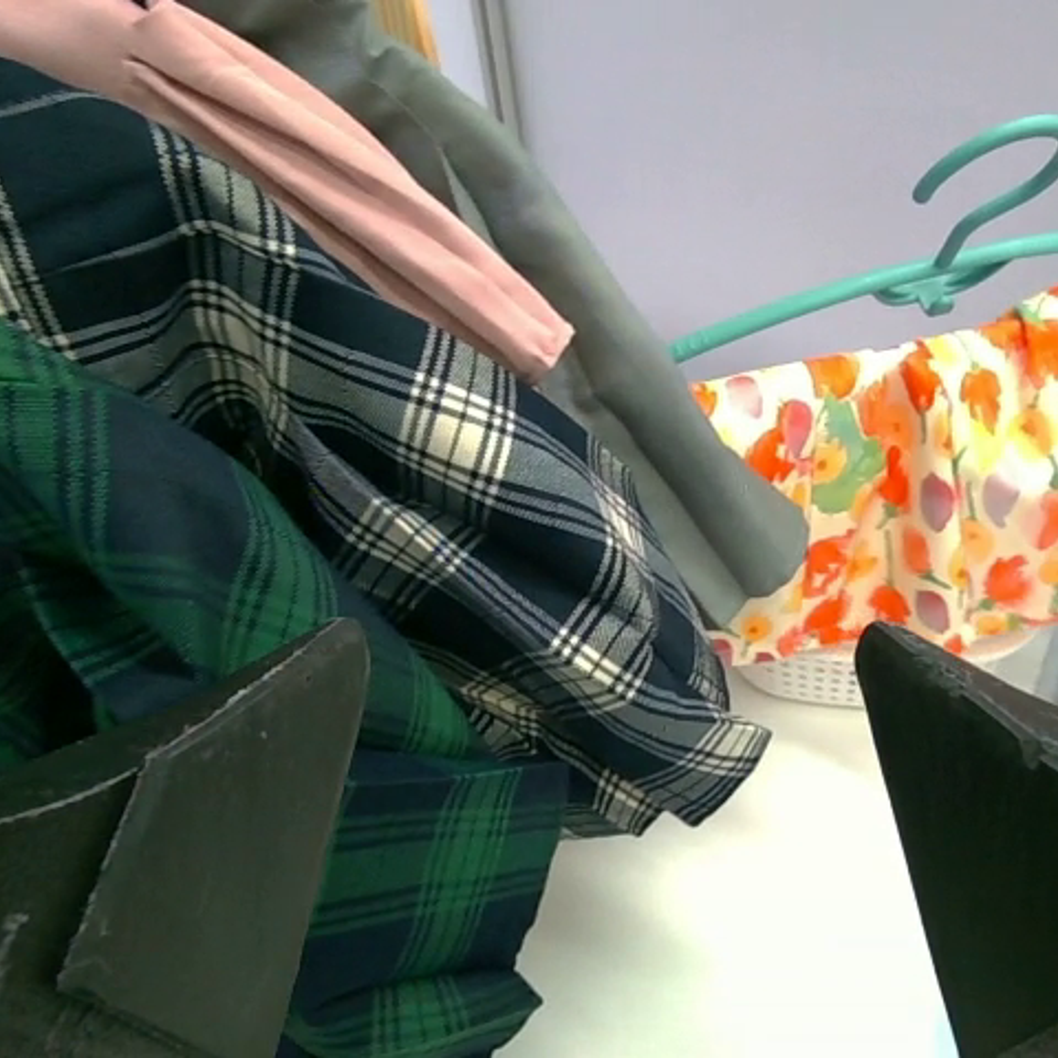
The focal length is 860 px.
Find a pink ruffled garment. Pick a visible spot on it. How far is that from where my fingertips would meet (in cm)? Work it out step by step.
Where the fingertips would meet: pixel (618, 648), depth ≈ 14.9 cm
Pink ruffled garment: pixel (164, 60), depth ≈ 28.0 cm
Ahead = object depth − fingertip depth = 28.0 − 14.9 = 13.1 cm
Right of the fingertips ≈ -15.2 cm
Down from the fingertips ≈ -17.7 cm
Straight-line distance = √(ahead² + right² + down²) = √(13.1² + (-15.2)² + (-17.7)²) = 26.8 cm
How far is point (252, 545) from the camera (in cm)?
24.3
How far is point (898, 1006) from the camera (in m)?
0.470
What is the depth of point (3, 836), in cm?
6.2
